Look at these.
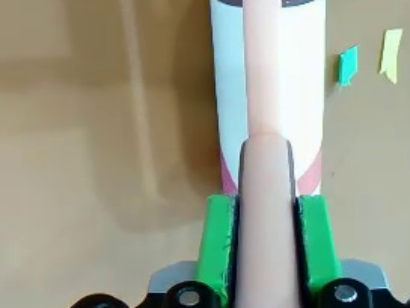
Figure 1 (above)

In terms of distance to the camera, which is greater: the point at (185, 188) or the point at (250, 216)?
the point at (185, 188)

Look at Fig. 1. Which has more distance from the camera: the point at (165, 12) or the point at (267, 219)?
the point at (165, 12)

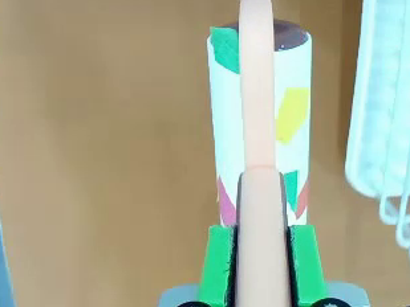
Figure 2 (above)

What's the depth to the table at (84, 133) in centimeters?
44.0 centimeters

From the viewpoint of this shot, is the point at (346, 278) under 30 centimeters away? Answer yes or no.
no

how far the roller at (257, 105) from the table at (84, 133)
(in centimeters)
31.2 centimeters

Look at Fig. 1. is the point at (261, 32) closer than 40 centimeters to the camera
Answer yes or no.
yes

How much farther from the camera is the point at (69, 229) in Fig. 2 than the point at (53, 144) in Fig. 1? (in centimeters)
27.7 centimeters

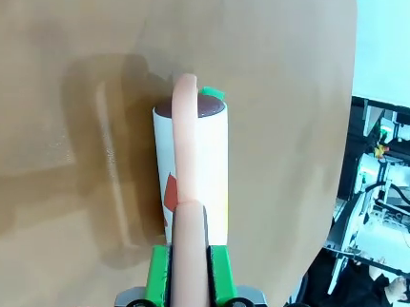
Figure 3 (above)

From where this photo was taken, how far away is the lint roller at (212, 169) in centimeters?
18.4 centimeters

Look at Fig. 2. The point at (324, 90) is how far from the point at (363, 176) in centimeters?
9.1 centimeters

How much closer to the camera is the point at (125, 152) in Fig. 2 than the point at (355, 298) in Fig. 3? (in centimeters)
148.7 centimeters

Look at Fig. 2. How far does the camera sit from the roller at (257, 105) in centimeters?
15.6 centimeters

